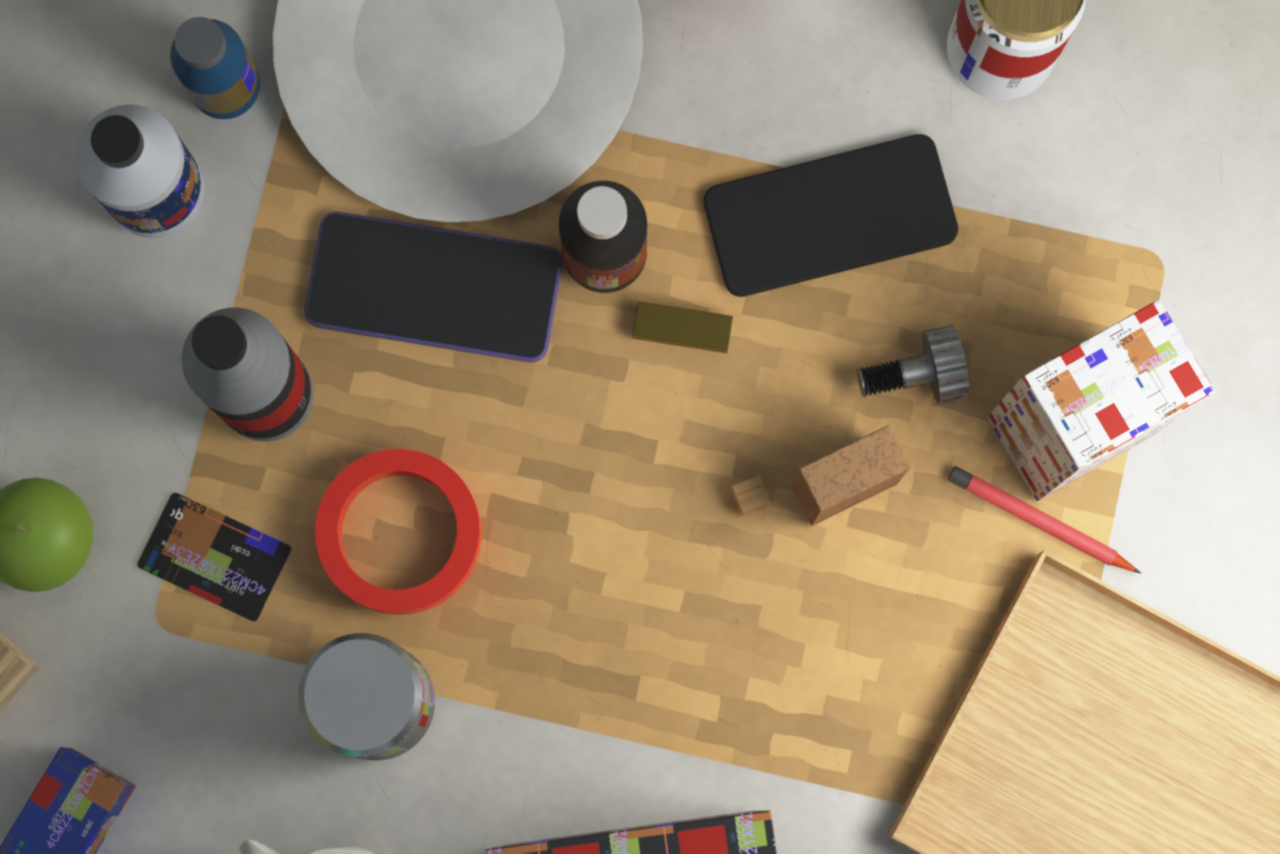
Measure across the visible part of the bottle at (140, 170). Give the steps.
Real size ≈ 6.4 cm
Edges: (99, 202), (181, 140)
Apparent size = √((181 − 99)² + (202 − 140)²) = 103 px
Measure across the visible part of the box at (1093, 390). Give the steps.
Real size ≈ 6.6 cm
Edges: (1070, 350), (1126, 449)
Apparent size = √((1126 − 1070)² + (449 − 350)²) = 114 px
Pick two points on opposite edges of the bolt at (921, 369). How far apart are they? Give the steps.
Real size ≈ 6.9 cm
Edges: (858, 383), (965, 360)
Apparent size = √((965 − 858)² + (383 − 360)²) = 109 px
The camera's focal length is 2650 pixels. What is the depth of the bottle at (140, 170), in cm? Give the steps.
Distance from the camera = focal length × real size ÷ apparent size = 2650 × 6.4 ÷ 103 = 164.7 cm
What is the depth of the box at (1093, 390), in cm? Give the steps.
Distance from the camera = focal length × real size ÷ apparent size = 2650 × 6.6 ÷ 114 = 153.4 cm
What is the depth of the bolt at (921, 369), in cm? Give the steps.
Distance from the camera = focal length × real size ÷ apparent size = 2650 × 6.9 ÷ 109 = 167.8 cm
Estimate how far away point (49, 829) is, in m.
1.639
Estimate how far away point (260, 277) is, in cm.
172.7
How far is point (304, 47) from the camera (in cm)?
173.7
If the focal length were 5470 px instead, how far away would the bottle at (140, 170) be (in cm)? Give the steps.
Distance from the camera = focal length × real size ÷ apparent size = 5470 × 6.4 ÷ 103 = 339.9 cm
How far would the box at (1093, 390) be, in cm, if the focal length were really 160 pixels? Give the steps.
Distance from the camera = focal length × real size ÷ apparent size = 160 × 6.6 ÷ 114 = 9.3 cm
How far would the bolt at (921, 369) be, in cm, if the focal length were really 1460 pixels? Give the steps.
Distance from the camera = focal length × real size ÷ apparent size = 1460 × 6.9 ÷ 109 = 92.4 cm
